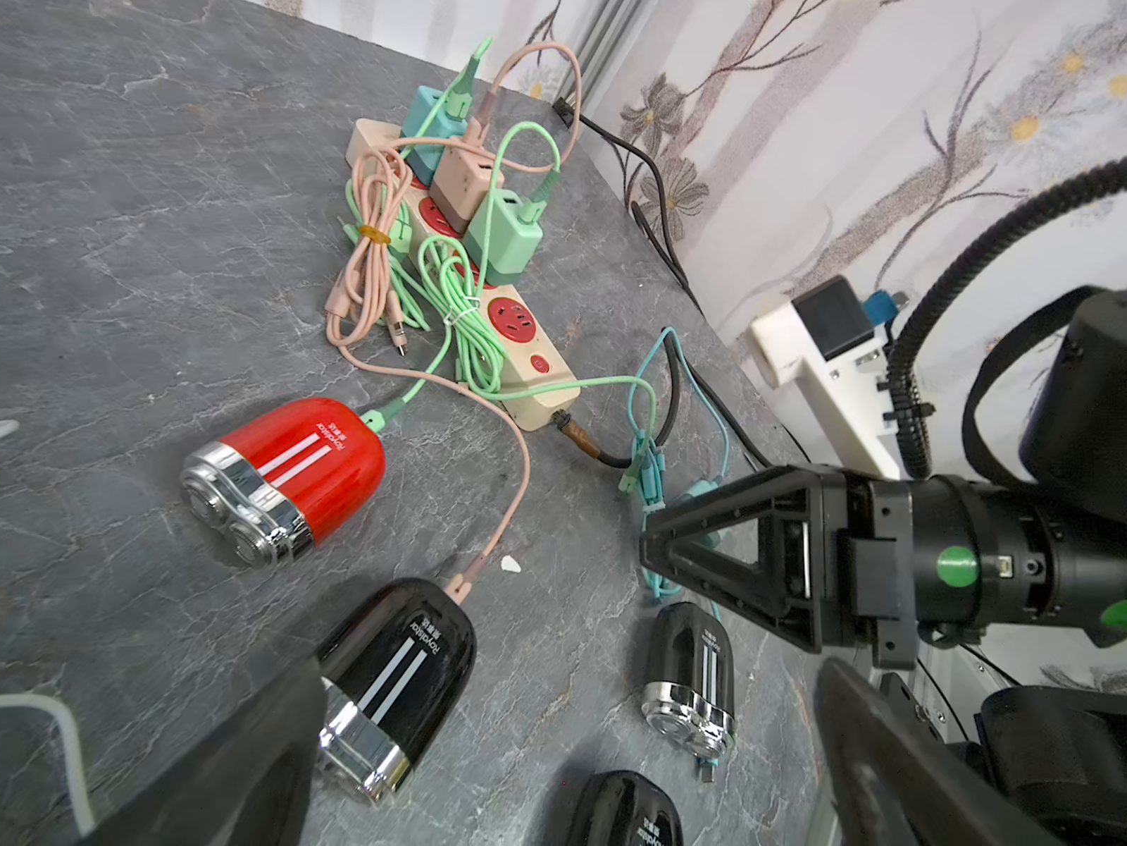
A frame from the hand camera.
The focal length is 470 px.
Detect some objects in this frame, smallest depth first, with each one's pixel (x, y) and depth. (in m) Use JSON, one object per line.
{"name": "black electric shaver", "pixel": [392, 672], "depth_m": 0.175}
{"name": "black electric shaver", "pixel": [688, 692], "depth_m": 0.253}
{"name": "pink charging cable", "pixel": [362, 293], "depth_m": 0.272}
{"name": "green charging cable", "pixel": [447, 281], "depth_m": 0.290}
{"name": "green charger", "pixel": [504, 233], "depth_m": 0.307}
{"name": "green charging cable", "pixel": [401, 281], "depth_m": 0.307}
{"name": "white power strip", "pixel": [532, 360], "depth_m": 0.320}

